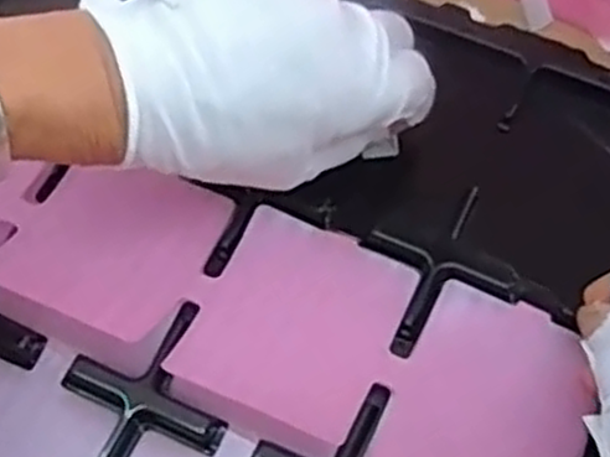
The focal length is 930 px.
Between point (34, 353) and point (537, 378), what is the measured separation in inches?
7.84

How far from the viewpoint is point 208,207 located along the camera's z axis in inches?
15.51

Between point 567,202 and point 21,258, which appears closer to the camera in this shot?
point 21,258

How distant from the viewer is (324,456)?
1.130ft

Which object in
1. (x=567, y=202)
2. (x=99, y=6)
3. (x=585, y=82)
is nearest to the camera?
(x=99, y=6)

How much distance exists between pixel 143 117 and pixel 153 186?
0.260ft

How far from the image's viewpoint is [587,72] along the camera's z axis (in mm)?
414

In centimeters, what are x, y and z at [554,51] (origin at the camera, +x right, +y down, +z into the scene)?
(10.8, -7.6, 41.8)

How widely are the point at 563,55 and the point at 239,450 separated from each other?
0.724 ft

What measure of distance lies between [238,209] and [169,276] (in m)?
0.044

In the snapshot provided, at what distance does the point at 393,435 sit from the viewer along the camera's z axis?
344 millimetres

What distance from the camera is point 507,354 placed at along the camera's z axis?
35.8 cm

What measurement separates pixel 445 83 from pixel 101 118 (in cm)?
16.7

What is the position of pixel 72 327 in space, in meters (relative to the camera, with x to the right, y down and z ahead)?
(-0.094, 0.040, 0.372)

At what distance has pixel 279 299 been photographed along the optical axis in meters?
0.364

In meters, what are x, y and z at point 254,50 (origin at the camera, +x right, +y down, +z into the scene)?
(-0.017, -0.060, 0.328)

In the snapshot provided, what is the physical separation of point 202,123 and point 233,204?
74 millimetres

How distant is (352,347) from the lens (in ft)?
1.169

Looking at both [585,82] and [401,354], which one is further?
[585,82]

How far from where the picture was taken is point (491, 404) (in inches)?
13.76

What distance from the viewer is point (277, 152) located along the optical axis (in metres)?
0.342

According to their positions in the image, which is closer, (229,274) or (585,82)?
(229,274)

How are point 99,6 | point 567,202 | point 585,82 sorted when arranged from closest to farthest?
point 99,6, point 585,82, point 567,202
